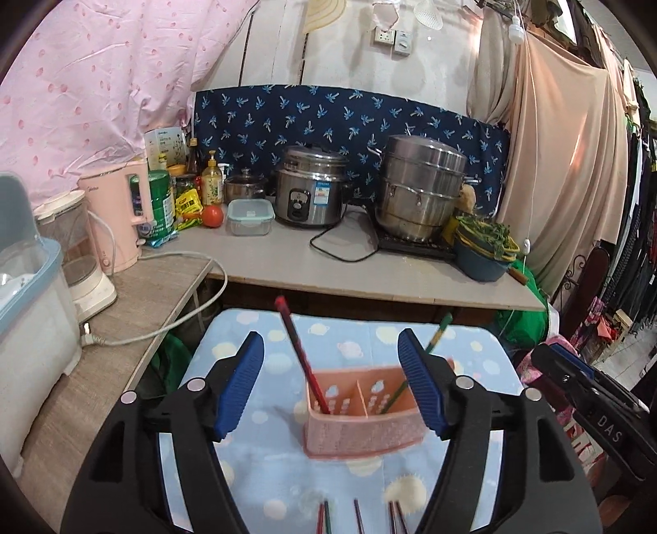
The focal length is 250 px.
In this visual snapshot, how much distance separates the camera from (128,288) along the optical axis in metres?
0.42

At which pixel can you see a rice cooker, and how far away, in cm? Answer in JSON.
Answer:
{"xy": [310, 191], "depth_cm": 77.4}

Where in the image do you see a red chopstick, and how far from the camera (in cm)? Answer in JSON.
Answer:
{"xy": [302, 362], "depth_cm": 23.6}

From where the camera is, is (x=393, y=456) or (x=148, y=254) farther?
(x=148, y=254)

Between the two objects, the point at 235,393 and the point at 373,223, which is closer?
the point at 235,393

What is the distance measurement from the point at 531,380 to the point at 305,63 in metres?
1.70

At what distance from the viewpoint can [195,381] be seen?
72 millimetres

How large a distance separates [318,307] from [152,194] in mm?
550

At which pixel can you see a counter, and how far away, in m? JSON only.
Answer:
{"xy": [370, 271], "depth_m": 0.680}

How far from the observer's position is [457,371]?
1.432 ft

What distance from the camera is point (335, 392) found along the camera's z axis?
0.28 m

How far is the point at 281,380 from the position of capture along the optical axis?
0.39 meters

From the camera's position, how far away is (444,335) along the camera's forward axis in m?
0.53

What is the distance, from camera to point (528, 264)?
109.1 centimetres

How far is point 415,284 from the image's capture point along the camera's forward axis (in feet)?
2.16

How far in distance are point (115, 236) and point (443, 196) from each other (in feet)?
2.92

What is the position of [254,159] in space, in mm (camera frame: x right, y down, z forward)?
(-332, -478, 1020)

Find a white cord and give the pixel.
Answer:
(164, 329)

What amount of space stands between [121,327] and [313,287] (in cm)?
42.8

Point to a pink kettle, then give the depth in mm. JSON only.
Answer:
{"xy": [117, 214], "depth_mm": 412}

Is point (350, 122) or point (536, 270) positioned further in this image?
point (536, 270)

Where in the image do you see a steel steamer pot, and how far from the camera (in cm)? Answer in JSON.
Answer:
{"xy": [423, 185], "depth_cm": 68.0}

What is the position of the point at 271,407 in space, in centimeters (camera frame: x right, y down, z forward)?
(-9.1, 22.2, 34.5)
